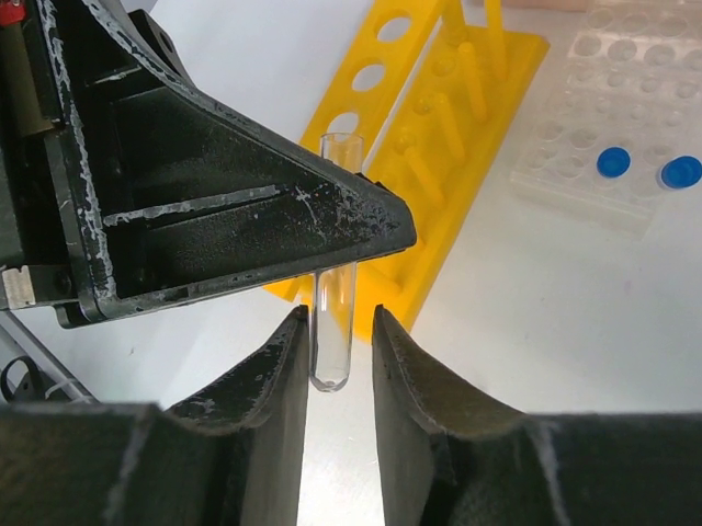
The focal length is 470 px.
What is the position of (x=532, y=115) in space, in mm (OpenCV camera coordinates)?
(120, -98, 312)

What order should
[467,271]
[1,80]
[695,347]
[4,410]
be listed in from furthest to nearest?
[467,271], [695,347], [1,80], [4,410]

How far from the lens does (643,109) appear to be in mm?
282

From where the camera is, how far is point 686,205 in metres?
0.262

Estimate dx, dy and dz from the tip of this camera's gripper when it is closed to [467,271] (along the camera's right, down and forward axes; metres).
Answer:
(0.077, -0.012, 0.150)

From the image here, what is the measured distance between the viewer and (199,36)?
46.8 centimetres

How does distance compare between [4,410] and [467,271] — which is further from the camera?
[467,271]

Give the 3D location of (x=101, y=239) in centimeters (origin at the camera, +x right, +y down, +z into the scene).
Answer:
(-6.2, -0.6, 11.6)

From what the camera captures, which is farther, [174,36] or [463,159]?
[174,36]

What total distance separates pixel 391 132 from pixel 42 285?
0.869 feet

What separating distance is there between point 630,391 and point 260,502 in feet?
0.813

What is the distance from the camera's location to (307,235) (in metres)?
0.128

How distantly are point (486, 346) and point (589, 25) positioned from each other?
217 millimetres

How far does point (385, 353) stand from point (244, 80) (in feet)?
1.260

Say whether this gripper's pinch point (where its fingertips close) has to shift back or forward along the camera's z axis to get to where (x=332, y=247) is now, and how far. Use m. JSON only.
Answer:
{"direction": "back", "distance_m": 0.022}

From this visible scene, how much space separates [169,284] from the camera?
128 mm

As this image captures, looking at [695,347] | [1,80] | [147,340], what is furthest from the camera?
[147,340]

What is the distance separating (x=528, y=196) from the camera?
0.298m

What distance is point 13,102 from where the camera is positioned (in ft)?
0.384

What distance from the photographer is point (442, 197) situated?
29.7 centimetres

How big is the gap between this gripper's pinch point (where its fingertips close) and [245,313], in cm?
22.0

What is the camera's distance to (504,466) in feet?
0.129

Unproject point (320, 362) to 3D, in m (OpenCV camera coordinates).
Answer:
(-0.009, 0.029, 0.139)

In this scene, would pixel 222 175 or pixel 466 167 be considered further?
pixel 466 167

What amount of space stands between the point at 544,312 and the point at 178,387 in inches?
10.51

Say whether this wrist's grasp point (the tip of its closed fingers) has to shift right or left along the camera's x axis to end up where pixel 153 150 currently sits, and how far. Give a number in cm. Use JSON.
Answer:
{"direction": "left", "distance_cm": 5.2}

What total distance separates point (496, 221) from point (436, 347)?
0.088 m
